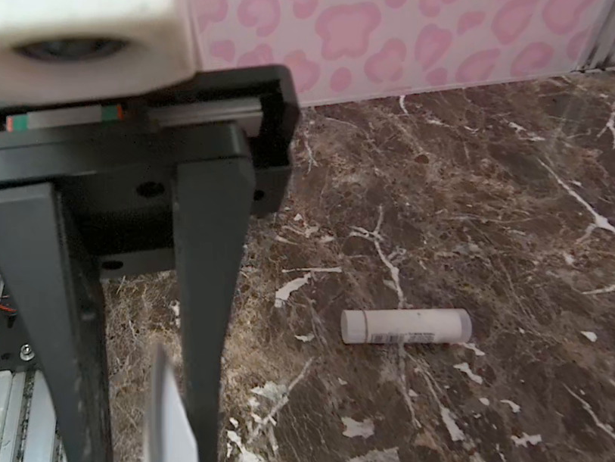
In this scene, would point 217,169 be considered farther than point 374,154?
No

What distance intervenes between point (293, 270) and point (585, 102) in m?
0.466

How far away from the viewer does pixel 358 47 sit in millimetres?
752

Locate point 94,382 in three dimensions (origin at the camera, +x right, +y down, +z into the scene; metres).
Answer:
(-0.052, 0.035, 0.116)

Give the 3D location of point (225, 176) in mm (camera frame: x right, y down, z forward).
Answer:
(-21, -12, 122)

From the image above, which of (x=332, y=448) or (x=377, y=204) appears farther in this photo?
(x=377, y=204)

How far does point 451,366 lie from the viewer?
44.0 centimetres

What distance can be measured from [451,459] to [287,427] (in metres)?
0.113

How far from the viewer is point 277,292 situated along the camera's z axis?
47.2 cm

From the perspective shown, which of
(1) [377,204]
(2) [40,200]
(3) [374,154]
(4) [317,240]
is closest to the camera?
(2) [40,200]

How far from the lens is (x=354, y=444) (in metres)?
0.384

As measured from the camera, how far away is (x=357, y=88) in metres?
0.794

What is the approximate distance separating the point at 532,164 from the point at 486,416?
31.6 cm

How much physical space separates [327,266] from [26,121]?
397mm

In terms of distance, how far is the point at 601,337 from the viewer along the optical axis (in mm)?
477

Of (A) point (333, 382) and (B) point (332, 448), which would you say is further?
(A) point (333, 382)

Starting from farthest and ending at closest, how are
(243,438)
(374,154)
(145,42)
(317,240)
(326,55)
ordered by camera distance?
1. (326,55)
2. (374,154)
3. (317,240)
4. (243,438)
5. (145,42)

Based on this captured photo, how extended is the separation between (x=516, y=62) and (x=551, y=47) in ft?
0.160

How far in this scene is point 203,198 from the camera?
0.120 metres

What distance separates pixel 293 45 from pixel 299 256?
0.343 metres

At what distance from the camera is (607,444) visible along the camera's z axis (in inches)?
16.18

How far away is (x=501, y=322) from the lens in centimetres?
47.6

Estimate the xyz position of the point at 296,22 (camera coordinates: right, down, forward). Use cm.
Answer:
(-2.1, -26.4, 70.3)
